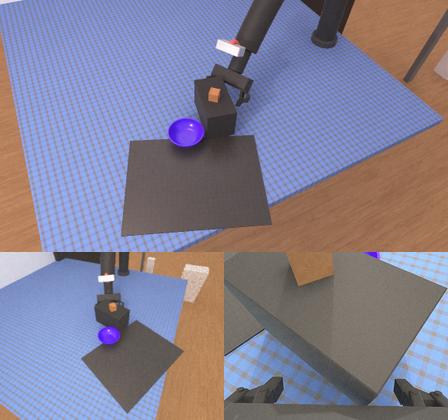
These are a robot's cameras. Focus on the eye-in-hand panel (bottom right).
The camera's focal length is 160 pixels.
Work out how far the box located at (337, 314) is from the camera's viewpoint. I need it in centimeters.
9.0
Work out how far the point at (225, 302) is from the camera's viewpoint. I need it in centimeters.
21.8
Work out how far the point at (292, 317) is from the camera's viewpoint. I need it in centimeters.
9.1
